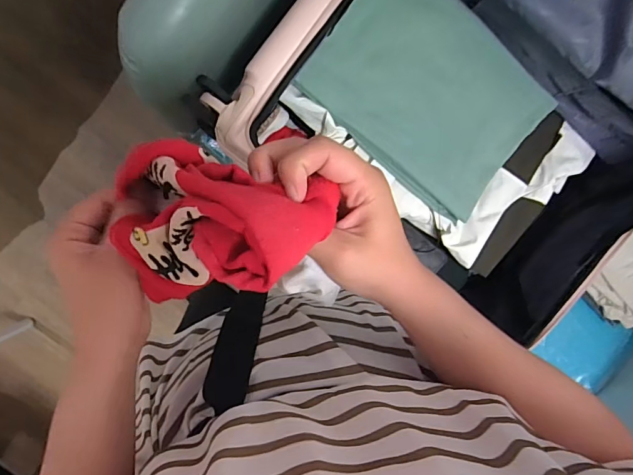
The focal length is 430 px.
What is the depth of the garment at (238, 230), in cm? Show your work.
Opposite edges: (112, 224), (335, 223)
Physical size ≈ 12.5 cm
Apparent size = √((335 − 112)² + (224 − 223)²) = 223 px
Distance from the camera = focal length × physical size / apparent size = 430 × 12.5 / 223 = 24.1 cm
